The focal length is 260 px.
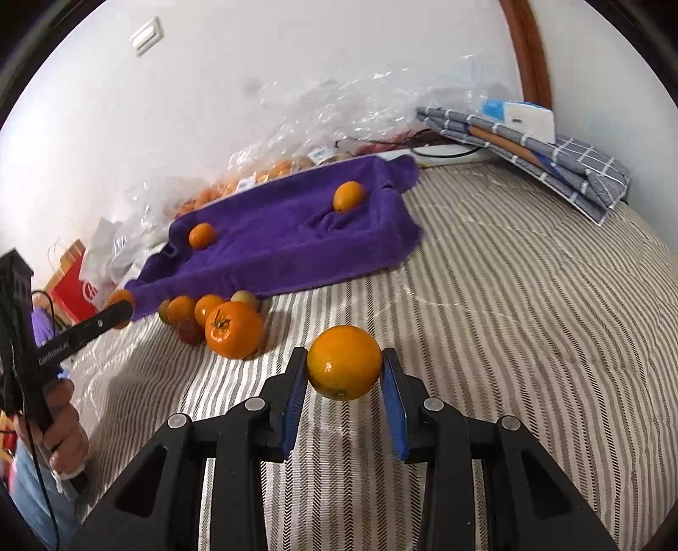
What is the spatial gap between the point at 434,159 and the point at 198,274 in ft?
1.099

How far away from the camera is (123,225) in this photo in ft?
1.215

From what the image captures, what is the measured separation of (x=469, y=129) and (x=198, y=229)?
15.79 inches

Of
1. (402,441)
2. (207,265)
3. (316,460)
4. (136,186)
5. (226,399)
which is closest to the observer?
(402,441)

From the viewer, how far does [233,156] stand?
18.84 inches

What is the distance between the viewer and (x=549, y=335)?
12.3cm

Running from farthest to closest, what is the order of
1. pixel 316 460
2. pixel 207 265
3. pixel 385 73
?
pixel 385 73 > pixel 207 265 > pixel 316 460

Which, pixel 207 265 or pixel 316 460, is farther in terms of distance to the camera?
pixel 207 265

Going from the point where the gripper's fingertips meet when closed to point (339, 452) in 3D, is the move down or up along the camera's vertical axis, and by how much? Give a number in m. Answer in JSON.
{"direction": "down", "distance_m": 0.048}

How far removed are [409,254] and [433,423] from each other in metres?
0.161

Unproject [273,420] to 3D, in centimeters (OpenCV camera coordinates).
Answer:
(-2.1, 3.9, 6.9)

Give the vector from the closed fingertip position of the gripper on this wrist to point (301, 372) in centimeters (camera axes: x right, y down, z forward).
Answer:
(-1.8, -0.4, -3.1)

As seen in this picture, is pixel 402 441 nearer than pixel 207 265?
Yes

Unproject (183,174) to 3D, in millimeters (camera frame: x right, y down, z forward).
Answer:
(-399, -283, 515)

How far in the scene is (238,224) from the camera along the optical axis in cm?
35.9

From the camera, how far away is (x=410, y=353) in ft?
0.487

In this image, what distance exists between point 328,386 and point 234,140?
1.876 feet

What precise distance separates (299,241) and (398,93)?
0.343 metres

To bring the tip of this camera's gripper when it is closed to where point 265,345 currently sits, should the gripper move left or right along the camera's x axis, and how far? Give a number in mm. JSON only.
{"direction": "left", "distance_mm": 59}

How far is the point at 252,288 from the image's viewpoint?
0.718 ft

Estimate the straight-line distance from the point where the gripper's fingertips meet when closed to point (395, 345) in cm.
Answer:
4.0

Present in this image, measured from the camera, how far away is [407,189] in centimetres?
30.4

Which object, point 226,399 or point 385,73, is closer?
point 226,399

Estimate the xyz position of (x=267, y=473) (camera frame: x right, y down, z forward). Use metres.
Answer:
(-0.042, 0.101, 0.113)

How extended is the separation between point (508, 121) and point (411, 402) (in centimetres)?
40.3

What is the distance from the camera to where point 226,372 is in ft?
0.574

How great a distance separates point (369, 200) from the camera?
24.9cm
